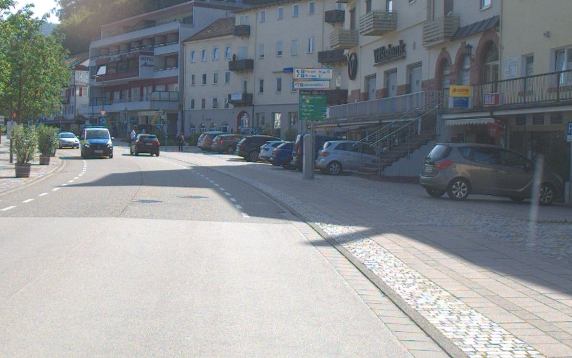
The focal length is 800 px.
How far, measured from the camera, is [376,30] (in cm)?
4810

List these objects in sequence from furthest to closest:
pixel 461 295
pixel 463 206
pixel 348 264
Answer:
pixel 463 206 > pixel 348 264 > pixel 461 295

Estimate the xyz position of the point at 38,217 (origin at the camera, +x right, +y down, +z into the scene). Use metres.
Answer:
(-4.75, 0.71, 15.15)

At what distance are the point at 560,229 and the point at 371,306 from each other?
7913 millimetres

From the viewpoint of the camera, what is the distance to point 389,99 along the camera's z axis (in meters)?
40.8

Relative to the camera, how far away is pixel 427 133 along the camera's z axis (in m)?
34.1

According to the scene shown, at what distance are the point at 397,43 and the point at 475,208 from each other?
93.5 ft

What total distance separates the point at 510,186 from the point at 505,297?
14.9 meters

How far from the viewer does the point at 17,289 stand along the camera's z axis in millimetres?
7869

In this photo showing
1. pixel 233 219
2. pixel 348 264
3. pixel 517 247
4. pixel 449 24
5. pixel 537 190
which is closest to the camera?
pixel 348 264

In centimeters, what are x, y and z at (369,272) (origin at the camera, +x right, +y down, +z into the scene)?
(104, 112, 1023)

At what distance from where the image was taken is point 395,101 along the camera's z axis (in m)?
40.0

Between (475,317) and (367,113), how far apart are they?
122ft

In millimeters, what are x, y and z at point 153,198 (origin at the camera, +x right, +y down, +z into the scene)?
(-3329, 476, 19942)

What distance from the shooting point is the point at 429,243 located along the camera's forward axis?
42.4 ft

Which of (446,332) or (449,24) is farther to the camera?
(449,24)

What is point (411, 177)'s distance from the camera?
33.5 meters

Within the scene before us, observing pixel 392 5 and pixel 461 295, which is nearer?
pixel 461 295

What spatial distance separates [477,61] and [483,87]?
663 cm

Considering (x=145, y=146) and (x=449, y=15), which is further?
(x=145, y=146)

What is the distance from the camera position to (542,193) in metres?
23.8

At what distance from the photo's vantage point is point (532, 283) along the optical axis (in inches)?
379

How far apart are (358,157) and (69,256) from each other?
2756 cm
